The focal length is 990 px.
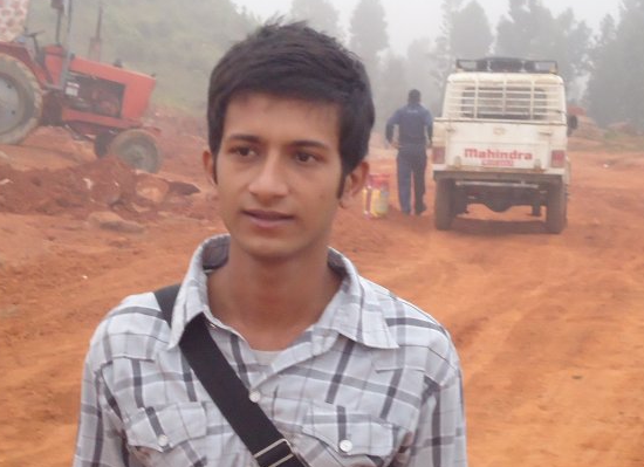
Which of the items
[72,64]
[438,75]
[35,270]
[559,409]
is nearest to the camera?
[559,409]

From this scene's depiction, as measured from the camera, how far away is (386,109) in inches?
2178

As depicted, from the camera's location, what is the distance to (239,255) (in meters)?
2.00

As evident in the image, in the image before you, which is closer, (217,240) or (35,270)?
(217,240)

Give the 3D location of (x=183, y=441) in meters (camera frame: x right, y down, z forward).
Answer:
(-0.25, 0.37, 1.78)

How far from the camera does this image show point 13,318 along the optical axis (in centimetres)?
767

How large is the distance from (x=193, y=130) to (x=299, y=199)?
2705cm

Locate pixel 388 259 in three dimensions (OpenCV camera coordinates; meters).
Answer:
(0.75, 0.29, 11.31)

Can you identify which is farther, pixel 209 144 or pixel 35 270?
pixel 35 270

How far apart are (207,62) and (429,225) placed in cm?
2744

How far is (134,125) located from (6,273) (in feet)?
29.2

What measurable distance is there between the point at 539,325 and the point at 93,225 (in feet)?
18.5

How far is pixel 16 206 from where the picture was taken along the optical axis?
11.9 m

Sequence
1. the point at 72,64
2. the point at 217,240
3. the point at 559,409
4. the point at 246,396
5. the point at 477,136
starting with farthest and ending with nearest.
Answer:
1. the point at 72,64
2. the point at 477,136
3. the point at 559,409
4. the point at 217,240
5. the point at 246,396

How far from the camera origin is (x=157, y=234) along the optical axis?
38.4ft

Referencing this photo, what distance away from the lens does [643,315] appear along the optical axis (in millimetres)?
8732

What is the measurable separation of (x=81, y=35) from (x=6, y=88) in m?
22.7

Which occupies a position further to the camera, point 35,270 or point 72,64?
point 72,64

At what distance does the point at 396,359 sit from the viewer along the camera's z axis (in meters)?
1.86

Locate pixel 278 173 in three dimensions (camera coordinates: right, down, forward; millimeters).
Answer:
(-84, -115, 1896)

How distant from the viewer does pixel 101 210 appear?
12.6 m

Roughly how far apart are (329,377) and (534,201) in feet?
39.9

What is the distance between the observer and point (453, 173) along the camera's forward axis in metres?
13.3
